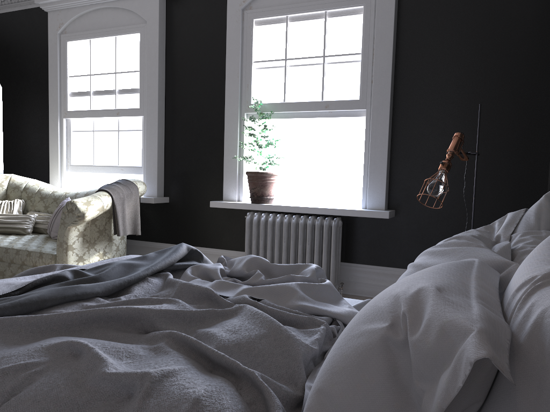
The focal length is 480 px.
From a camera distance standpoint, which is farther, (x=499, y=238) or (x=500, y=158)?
(x=500, y=158)

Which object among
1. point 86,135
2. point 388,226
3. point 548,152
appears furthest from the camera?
point 86,135

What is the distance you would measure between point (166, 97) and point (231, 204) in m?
1.69

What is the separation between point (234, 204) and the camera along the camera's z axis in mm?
5195

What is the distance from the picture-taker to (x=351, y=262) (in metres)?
4.99

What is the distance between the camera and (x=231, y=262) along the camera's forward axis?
2.54 metres

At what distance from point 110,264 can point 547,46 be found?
4028 mm

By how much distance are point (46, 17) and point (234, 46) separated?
3.15 meters

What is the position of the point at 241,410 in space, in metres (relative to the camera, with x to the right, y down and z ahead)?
(-0.08, 0.46, 1.13)

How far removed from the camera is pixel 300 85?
5.02 meters

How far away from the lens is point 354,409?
1.01 metres

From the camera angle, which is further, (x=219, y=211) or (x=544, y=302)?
(x=219, y=211)

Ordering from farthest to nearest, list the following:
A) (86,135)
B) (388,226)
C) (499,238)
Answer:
(86,135) > (388,226) > (499,238)

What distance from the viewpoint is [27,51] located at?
6780 millimetres

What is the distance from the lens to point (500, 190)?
437 cm

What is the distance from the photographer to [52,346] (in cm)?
141

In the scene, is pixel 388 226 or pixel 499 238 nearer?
pixel 499 238

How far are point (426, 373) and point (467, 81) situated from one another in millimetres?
4125

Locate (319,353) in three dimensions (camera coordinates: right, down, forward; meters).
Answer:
(0.15, 0.47, 1.63)

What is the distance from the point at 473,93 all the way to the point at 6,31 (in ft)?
21.2

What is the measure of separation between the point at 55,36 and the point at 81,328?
592 centimetres

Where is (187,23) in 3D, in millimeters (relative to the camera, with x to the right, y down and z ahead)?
(-1034, -2274, 5644)

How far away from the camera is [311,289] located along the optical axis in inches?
78.8
